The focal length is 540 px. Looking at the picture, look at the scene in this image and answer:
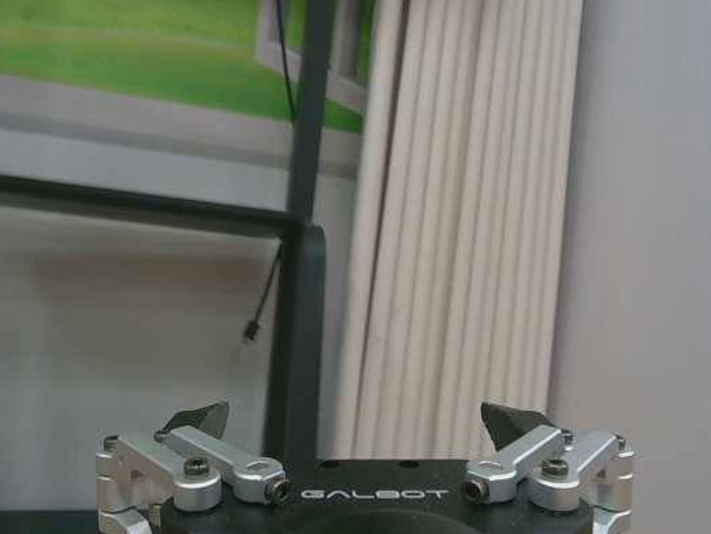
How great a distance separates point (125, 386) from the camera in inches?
35.05

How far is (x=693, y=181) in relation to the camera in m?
0.752

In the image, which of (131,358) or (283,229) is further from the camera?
(131,358)

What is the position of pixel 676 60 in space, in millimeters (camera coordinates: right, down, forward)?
(461, -296, 804)

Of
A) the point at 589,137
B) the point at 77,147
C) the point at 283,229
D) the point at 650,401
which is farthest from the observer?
the point at 589,137

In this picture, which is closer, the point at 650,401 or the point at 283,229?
the point at 283,229

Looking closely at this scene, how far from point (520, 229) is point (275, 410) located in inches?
19.98

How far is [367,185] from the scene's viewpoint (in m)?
0.866

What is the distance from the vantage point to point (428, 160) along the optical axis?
2.892 ft

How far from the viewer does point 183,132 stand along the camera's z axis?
909mm

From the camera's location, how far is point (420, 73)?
878mm

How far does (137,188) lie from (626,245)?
79.4 cm

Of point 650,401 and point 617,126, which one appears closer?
point 650,401

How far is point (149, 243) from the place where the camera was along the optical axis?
898mm

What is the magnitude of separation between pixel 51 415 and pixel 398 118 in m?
0.753

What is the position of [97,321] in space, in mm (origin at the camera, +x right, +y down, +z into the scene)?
(-434, 91, 876)

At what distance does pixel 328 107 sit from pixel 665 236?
58.0 centimetres

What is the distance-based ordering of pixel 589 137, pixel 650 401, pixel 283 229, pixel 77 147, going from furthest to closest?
1. pixel 589 137
2. pixel 77 147
3. pixel 650 401
4. pixel 283 229

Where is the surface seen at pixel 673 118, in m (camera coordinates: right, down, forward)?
(0.455, -0.212, 0.796)

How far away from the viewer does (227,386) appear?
93.9 cm

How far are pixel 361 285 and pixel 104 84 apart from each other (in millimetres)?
538

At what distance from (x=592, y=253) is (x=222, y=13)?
2.460 feet

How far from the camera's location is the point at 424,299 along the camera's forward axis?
2.885 ft
